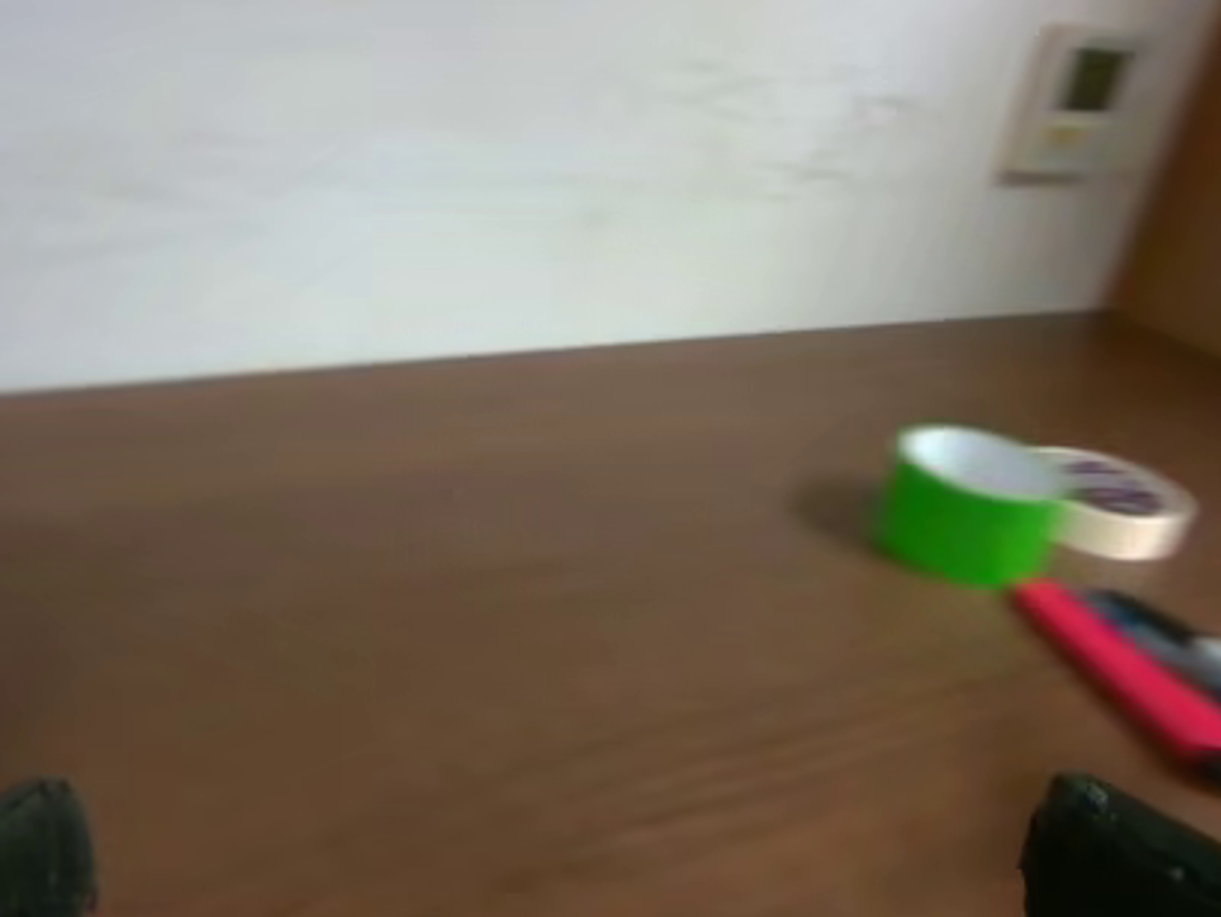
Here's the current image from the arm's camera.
**Question:** Estimate the green roll's real width, not how big it looks in the image. (Unit: meters) Just the number.
**Answer:** 0.080

